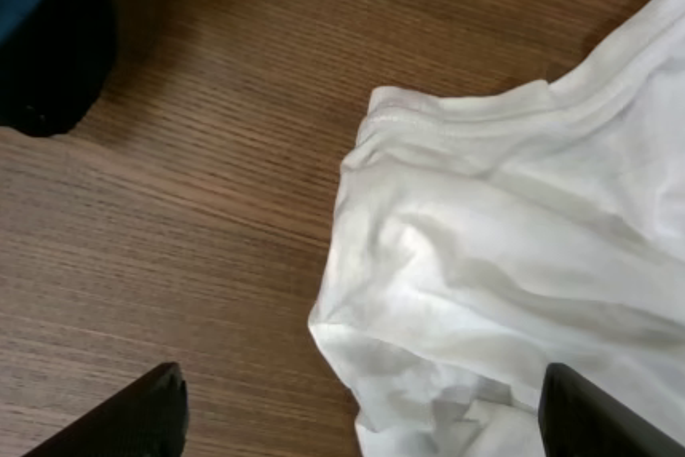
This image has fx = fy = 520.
**Question:** Quick one: is the white fabric at (610, 221) leftward of the tool tip?
**Answer:** no

**Question:** If the end effector travels 0.24 metres straight along where it's pointed, does it stop short of the white fabric at (610, 221)?
**Answer:** no

